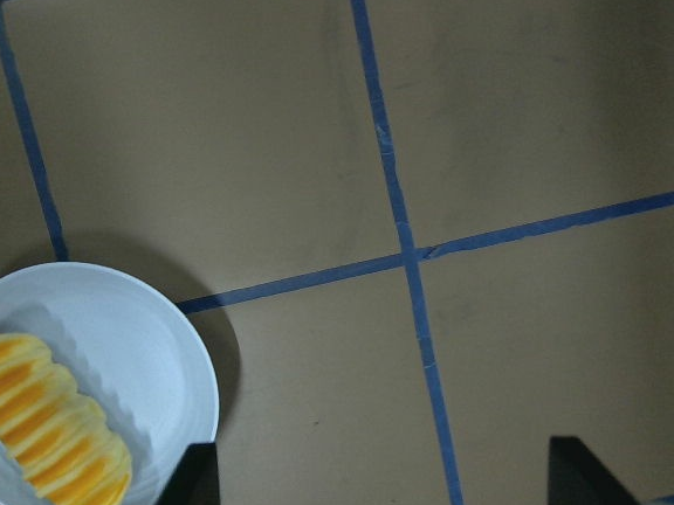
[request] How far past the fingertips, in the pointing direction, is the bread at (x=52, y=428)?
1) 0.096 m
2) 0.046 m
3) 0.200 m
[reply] 3) 0.200 m
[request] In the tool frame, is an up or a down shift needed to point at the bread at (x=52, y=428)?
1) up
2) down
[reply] 2) down
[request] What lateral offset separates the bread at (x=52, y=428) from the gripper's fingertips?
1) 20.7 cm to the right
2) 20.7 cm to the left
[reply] 2) 20.7 cm to the left
